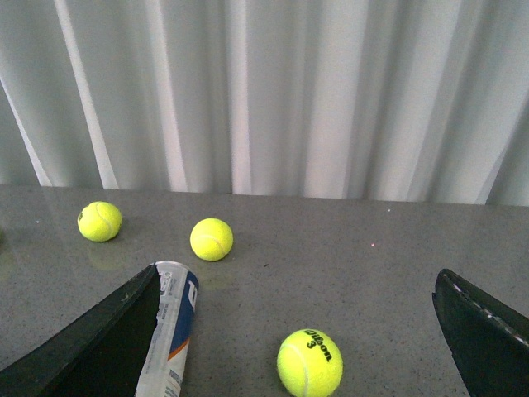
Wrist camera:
Q1. For the printed tennis ball located at (309, 357), give the up-or-down offset from the gripper's boresight in the wrist image. [centimetres] Roughly is fine. Leave out the unit. Use signs: + is up.
A1. -21

Q2. side-to-side offset of the printed tennis ball located at (309, 357) from fingertips
[centimetres] Roughly is fine. Leave out the unit. Use signs: + is right.
A2. 3

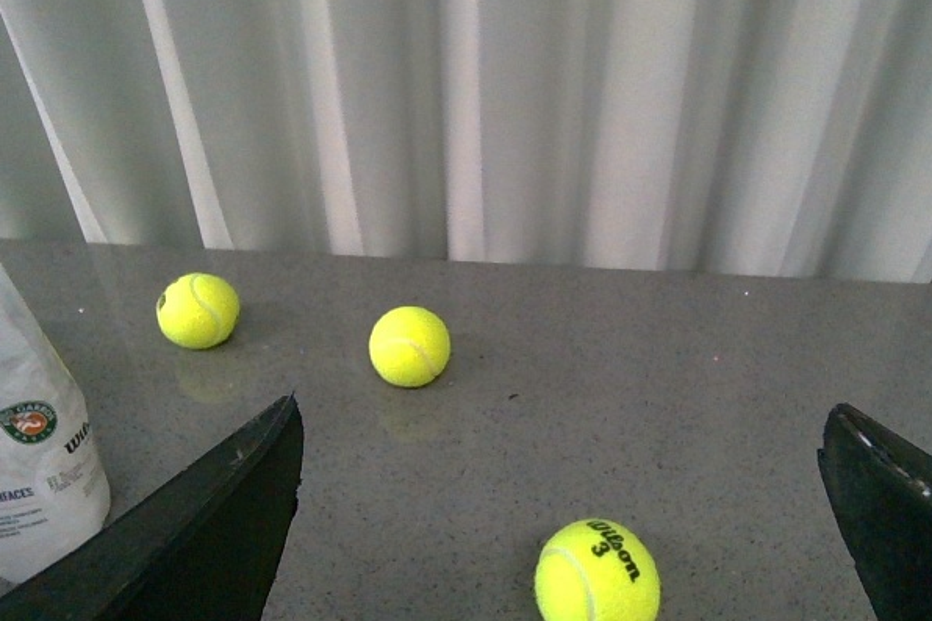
Q3. For the printed tennis ball located at (596, 574), give the up-or-down offset from the gripper's boresight in the wrist image. [centimetres] Roughly is fine. Leave out the unit. Positive means up.
A3. -21

Q4. side-to-side offset of the printed tennis ball located at (596, 574) from fingertips
[centimetres] Roughly is fine. Leave out the unit. Count right as positive.
A4. 4

